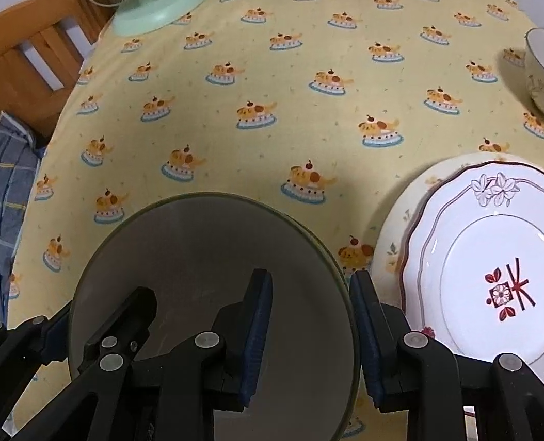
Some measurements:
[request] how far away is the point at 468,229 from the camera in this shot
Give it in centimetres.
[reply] 18.8 centimetres
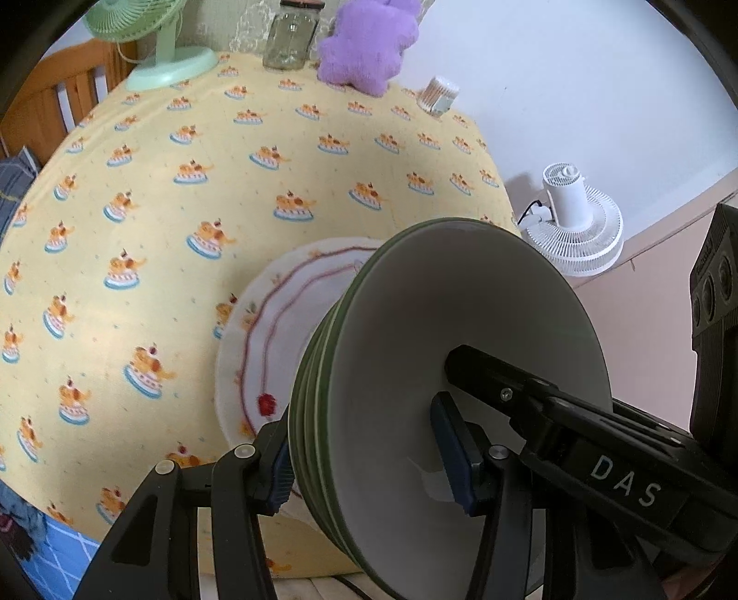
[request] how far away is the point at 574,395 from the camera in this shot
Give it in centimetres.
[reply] 10.2 centimetres
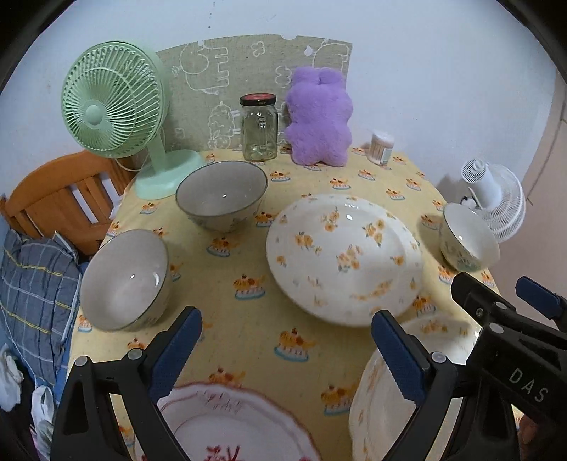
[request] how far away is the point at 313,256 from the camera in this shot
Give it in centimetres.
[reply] 28.2 centimetres
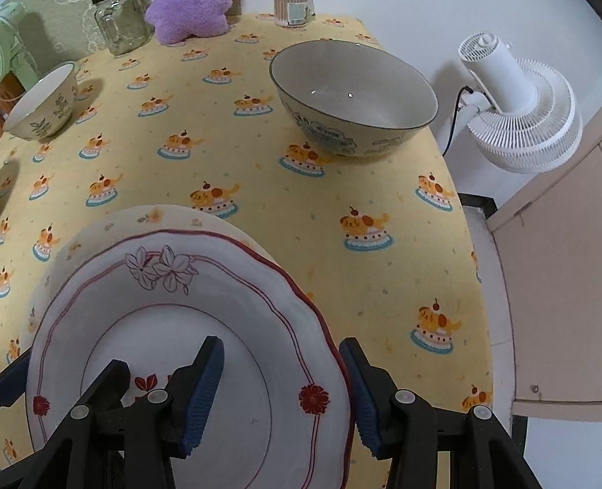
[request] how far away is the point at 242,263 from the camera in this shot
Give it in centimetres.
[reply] 11.7 centimetres
